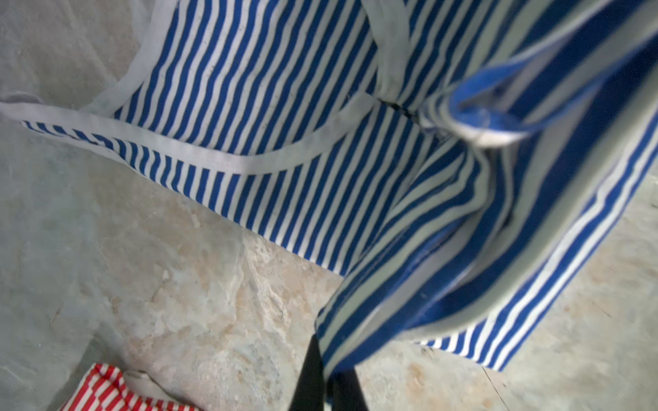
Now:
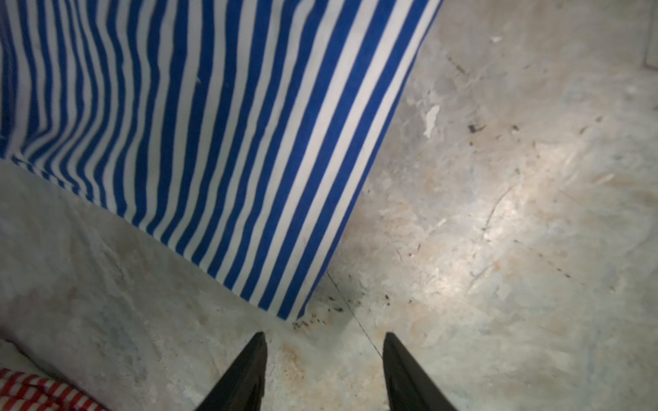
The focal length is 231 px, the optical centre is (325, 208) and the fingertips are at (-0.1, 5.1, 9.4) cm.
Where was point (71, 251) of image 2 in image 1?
[237, 296]
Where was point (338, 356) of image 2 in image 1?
[452, 370]
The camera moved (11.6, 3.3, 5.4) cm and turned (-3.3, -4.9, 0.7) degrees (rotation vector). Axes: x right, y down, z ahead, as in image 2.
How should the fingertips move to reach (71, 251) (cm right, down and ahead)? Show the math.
Same point in image 1: (237, 296)
Lens distortion: small
Without the rotation = (237, 296) rotated by (3.3, 4.9, -0.7) degrees = (261, 280)
Shift in x = 261 − 71 = 190 px
Pixels from centre = 261 − 325 = -64 px
Depth = (focal length × move right − pixels from centre × move ahead) ÷ shift = (231 × 11.6 − (-64) × 5.4) ÷ 190 = (2679.6 − (-345.6)) ÷ 190 = 3025.2 ÷ 190 = 15.9 cm
Right of the camera ≈ -17.6 cm
Down from the camera ≈ 2.8 cm
From the fingertips = (right, down, depth) − fingertips = (-17.6, 2.8, 15.9) − (-0.1, 5.1, 9.4) = (-17.5, -2.3, 6.5) cm
Between the fingers? no
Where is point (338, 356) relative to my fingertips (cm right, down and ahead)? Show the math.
Same point in image 1: (452, 370)
Lens distortion: small
Without the rotation = (452, 370) rotated by (3.3, 4.9, -0.7) degrees = (475, 357)
Shift in x = 475 − 338 = 137 px
Pixels from centre = 475 − 325 = 150 px
Depth = (focal length × move right − pixels from centre × move ahead) ÷ shift = (231 × 11.6 − 150 × 5.4) ÷ 137 = (2679.6 − 810) ÷ 137 = 1869.6 ÷ 137 = 13.6 cm
Right of the camera ≈ 0.8 cm
Down from the camera ≈ 8.1 cm
From the fingertips = (right, down, depth) − fingertips = (0.8, 8.1, 13.6) − (-0.1, 5.1, 9.4) = (0.9, 3.0, 4.2) cm
Between the fingers? no
